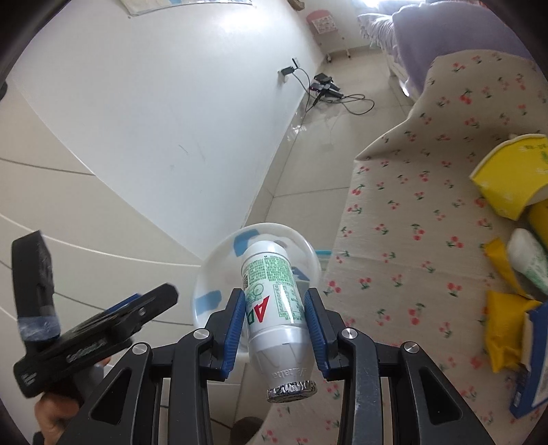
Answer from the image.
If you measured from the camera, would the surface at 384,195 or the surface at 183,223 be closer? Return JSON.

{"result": "surface at 384,195"}

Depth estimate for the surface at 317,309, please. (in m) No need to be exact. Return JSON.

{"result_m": 0.09}

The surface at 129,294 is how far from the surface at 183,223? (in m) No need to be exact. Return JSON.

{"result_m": 0.26}

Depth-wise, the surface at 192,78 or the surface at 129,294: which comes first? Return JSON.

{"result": "surface at 129,294"}

